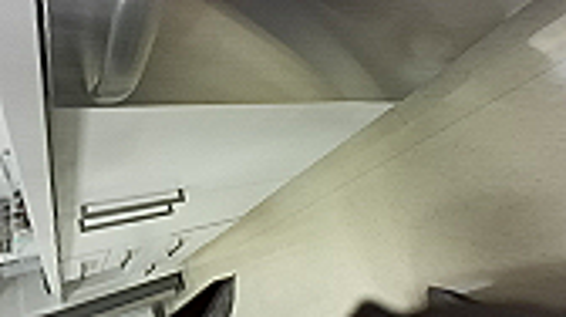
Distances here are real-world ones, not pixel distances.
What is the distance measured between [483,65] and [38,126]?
848 millimetres

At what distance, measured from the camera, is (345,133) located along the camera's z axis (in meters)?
0.86

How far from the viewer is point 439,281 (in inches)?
32.32

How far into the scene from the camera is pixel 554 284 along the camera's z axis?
0.64m

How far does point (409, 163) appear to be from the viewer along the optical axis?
2.825ft

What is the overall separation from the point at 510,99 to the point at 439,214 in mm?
324

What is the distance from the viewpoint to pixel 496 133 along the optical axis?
27.51 inches

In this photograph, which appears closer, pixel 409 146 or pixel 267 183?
pixel 409 146

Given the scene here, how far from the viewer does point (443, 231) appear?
809 mm

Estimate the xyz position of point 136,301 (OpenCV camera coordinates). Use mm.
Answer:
(-1059, 1044, 2206)

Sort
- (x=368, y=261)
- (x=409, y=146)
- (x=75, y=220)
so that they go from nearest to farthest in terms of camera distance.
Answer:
(x=75, y=220)
(x=409, y=146)
(x=368, y=261)

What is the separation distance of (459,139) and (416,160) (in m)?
0.12

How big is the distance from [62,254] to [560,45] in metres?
1.39

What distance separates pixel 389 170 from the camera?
91.2 cm

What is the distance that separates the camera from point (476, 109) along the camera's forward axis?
723 mm

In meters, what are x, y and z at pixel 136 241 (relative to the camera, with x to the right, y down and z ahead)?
(-0.548, 0.311, 1.142)

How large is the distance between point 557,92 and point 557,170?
0.521 feet

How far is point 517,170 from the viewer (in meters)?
0.68

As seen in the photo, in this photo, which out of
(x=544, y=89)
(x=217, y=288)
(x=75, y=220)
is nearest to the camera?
(x=217, y=288)

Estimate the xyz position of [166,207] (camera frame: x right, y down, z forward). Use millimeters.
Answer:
(-330, 140, 868)

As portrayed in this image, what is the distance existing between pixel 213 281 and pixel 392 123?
856mm

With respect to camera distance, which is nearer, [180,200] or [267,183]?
[180,200]

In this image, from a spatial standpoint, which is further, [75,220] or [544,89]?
[75,220]
